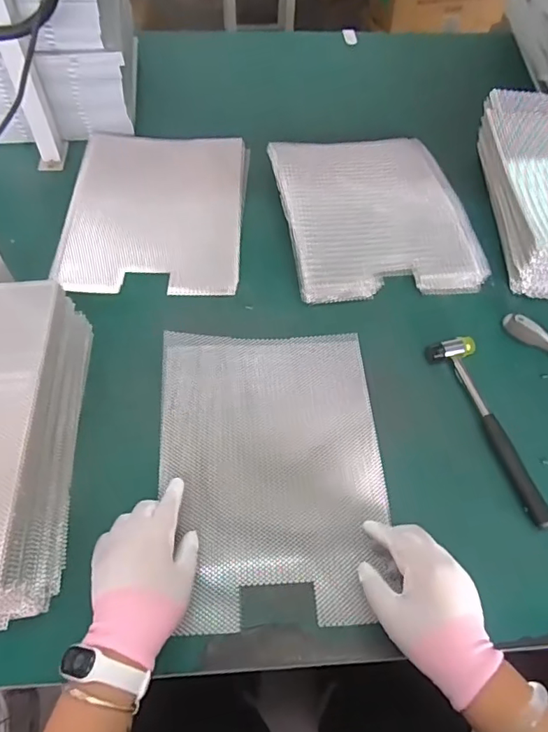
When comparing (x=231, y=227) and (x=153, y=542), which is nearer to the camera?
(x=153, y=542)

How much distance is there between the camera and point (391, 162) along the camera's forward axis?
0.807m

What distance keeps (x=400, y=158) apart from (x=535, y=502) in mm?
569

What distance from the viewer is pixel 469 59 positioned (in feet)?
3.438

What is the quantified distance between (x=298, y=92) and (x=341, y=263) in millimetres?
650

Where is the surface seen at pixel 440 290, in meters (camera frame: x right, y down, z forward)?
(0.233, -0.107, 0.696)

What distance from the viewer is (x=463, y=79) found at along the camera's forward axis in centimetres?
105.4

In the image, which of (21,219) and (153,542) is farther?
(21,219)

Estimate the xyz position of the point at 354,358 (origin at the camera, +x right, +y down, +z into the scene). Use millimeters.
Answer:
(102, -9, 623)

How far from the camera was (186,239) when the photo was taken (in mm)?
725

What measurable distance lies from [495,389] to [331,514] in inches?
10.25

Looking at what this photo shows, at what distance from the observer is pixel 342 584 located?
1.638ft

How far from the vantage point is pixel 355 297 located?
682mm

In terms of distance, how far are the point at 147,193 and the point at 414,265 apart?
41.6 centimetres

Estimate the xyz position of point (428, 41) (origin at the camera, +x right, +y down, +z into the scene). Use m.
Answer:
(0.329, -0.689, 1.054)

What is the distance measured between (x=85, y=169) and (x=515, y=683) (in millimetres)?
846

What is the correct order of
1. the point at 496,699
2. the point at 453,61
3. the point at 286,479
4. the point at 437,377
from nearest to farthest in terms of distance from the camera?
the point at 496,699 → the point at 286,479 → the point at 437,377 → the point at 453,61

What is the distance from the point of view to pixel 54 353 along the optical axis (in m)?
0.547

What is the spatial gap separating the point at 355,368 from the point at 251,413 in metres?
0.140

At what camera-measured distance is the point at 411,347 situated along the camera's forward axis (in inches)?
25.90

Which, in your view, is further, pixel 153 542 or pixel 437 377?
pixel 437 377

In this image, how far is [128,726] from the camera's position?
381 millimetres

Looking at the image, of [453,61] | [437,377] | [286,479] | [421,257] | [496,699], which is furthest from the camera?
[453,61]
